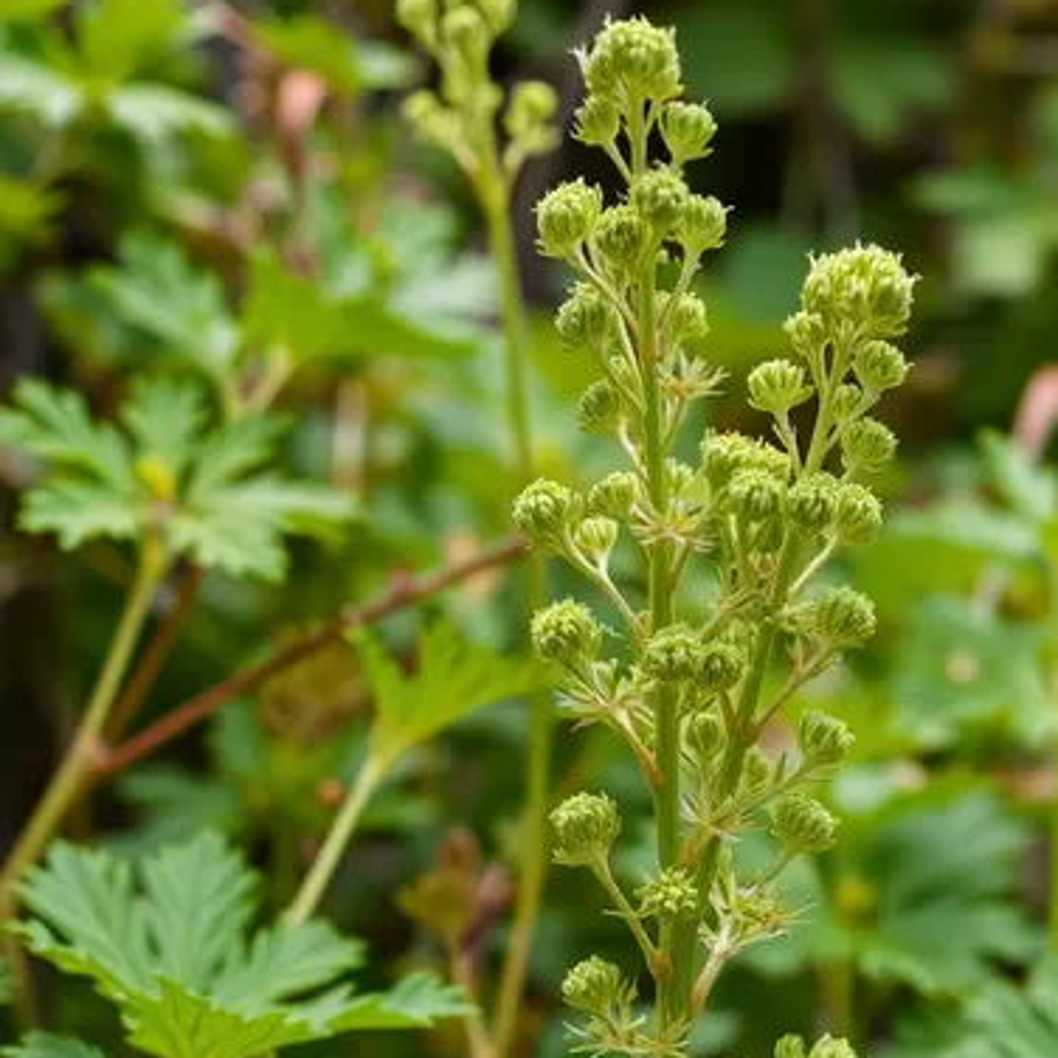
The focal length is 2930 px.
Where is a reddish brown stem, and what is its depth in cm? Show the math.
Position in the image: (302, 651)
Opposite edges: (94, 769), (516, 538)
Size in pixels = √((516 - 94)² + (769 - 538)²) = 481 px
Real size ≈ 10.9 cm
Depth = focal length · real size / size in pixels = 2930 · 10.9 / 481 = 66.4 cm
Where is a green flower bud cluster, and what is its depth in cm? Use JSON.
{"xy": [465, 52], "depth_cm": 60.0}
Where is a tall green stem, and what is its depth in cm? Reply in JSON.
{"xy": [527, 856], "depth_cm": 65.6}
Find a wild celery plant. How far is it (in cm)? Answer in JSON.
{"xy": [496, 173], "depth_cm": 62.2}
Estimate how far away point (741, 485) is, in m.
0.465
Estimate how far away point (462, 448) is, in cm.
80.4
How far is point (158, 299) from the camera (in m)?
0.702
